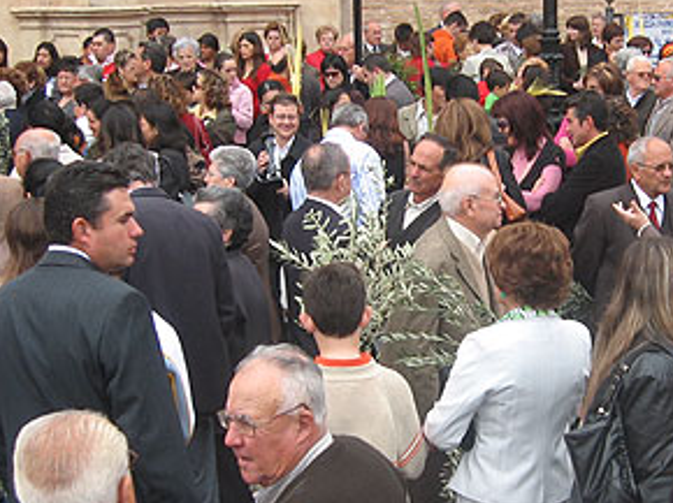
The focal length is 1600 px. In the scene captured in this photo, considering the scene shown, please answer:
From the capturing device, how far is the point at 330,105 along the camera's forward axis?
11.6 meters

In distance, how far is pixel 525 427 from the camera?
4999mm

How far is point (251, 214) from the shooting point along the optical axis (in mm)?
6746

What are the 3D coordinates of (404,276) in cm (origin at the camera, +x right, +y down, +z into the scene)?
(26, 10, 606)

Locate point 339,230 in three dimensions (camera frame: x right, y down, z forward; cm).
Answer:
(2, -9, 696)

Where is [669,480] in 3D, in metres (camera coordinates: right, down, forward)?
(0.92, 0.63, 4.35)

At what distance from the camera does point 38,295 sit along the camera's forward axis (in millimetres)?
4809

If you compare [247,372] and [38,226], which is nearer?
[247,372]

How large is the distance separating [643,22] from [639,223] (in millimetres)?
12963

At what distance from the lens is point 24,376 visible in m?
4.83

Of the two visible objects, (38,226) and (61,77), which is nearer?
(38,226)

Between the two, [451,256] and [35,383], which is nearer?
[35,383]

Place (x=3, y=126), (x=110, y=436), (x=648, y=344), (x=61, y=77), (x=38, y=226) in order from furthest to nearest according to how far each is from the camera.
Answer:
1. (x=61, y=77)
2. (x=3, y=126)
3. (x=38, y=226)
4. (x=648, y=344)
5. (x=110, y=436)

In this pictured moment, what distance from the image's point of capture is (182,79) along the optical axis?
39.3 ft

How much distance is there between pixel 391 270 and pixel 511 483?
4.72 feet

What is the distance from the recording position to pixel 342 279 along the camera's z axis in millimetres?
4972

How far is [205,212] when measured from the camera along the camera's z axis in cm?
658

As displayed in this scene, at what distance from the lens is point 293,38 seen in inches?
677

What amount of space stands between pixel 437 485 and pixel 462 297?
848 millimetres

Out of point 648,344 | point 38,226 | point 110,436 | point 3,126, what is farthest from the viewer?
point 3,126

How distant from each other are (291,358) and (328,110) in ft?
25.6

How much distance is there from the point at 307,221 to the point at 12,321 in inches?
88.7

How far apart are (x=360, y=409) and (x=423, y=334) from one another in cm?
117
